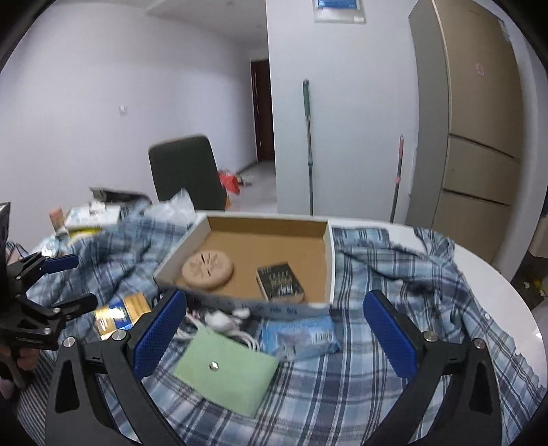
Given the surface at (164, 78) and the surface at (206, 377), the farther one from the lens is the surface at (164, 78).
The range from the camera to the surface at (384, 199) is 1.27 m.
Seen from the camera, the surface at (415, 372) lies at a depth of 0.05 m.
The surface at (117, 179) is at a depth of 1.41 m.
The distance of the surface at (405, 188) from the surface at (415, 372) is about 1.44 m.
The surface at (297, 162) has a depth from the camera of 1.35 m.
